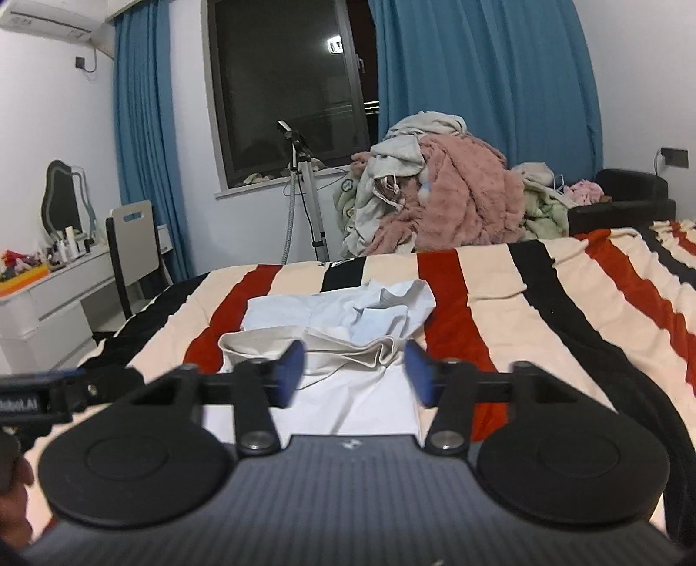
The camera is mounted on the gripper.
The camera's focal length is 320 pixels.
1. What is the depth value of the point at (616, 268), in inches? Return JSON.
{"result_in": 19.2}
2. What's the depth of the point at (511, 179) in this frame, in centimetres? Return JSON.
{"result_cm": 116.9}
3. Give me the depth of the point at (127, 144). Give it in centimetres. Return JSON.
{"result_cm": 160.3}
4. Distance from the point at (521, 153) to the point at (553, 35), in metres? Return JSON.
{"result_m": 0.857}
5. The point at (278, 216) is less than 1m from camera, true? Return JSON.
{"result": false}
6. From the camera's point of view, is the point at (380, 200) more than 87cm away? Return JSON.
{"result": true}
